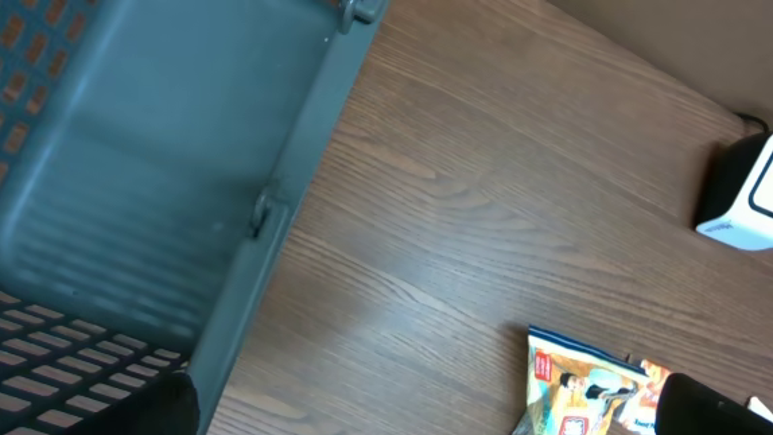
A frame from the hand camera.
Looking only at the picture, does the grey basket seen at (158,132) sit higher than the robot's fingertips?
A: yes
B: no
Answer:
A
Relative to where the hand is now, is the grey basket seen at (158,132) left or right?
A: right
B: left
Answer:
B
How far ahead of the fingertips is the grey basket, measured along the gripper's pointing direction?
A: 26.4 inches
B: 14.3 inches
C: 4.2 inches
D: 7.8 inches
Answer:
B
